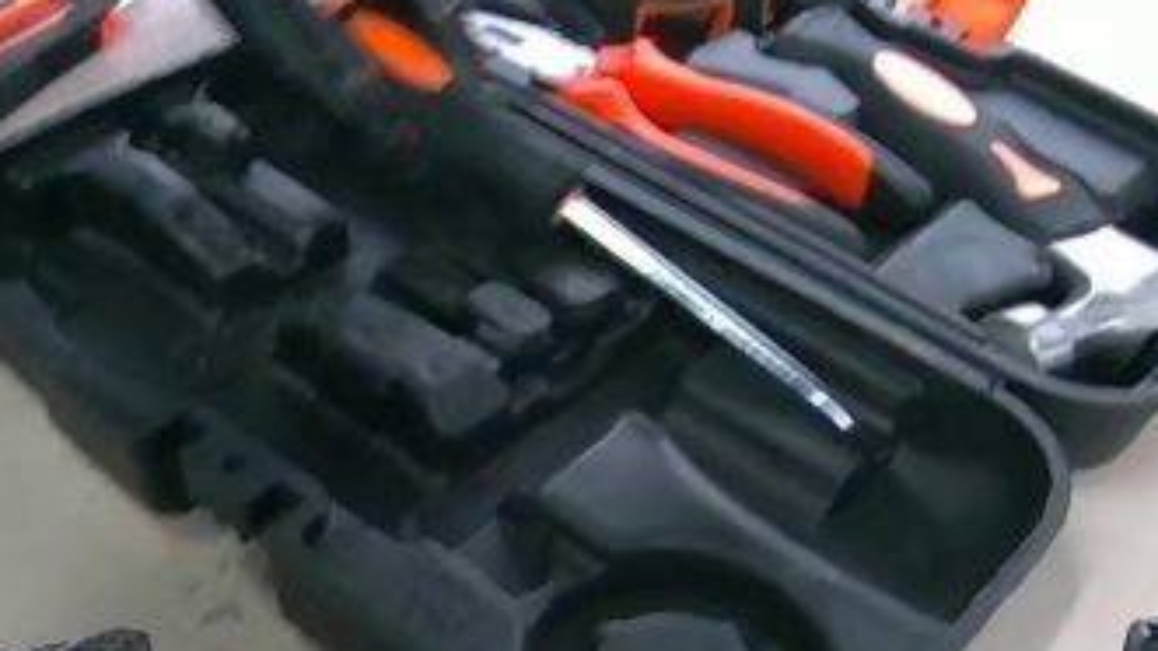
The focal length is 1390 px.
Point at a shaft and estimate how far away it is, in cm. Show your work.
Pixel: (711, 316)
Edge pixels: (564, 202), (849, 417)
Size in pixels = sqrt((849 - 564)**2 + (417 - 202)**2) = 357 px
True size ~ 8.7 cm
Distance from the camera = focal length * true size / size in pixels = 1390 * 8.7 / 357 = 33.9 cm
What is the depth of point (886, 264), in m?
0.339
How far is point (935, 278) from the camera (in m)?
0.336
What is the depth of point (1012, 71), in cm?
41.0
